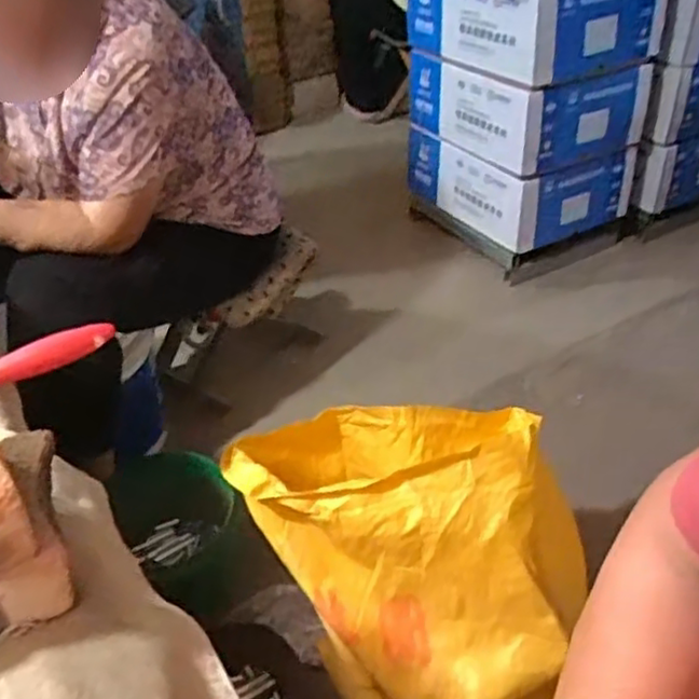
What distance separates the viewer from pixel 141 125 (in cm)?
91.0

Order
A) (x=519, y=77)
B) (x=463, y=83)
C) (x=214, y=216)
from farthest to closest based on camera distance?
(x=463, y=83), (x=519, y=77), (x=214, y=216)

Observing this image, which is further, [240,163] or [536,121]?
[536,121]

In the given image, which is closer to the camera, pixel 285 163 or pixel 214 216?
pixel 214 216

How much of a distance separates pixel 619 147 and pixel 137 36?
1114mm

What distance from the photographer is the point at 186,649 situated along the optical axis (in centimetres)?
43.2

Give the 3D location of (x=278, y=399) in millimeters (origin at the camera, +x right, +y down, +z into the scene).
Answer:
(-150, 106, 1523)

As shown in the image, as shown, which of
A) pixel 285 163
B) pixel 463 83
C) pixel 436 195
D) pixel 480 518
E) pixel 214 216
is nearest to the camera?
pixel 480 518

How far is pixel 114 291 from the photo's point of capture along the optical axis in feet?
3.357

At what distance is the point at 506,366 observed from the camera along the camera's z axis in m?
1.508

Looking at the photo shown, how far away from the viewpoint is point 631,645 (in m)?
0.380

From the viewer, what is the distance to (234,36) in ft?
8.013

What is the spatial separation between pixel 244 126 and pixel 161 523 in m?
0.635

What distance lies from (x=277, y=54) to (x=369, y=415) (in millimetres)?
2200

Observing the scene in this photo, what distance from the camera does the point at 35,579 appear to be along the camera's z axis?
39.0 centimetres

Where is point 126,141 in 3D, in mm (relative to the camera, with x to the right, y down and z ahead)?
(-284, -265, 918)

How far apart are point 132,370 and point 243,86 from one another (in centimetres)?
190.3

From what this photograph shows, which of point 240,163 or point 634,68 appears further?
point 634,68

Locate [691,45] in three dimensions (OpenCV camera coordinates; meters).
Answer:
(0.719, -0.638, 1.510)

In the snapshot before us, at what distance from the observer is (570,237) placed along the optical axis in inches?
66.25

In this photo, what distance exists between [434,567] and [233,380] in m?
0.833

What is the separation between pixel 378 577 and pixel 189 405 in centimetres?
81.5

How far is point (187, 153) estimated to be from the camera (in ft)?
3.363
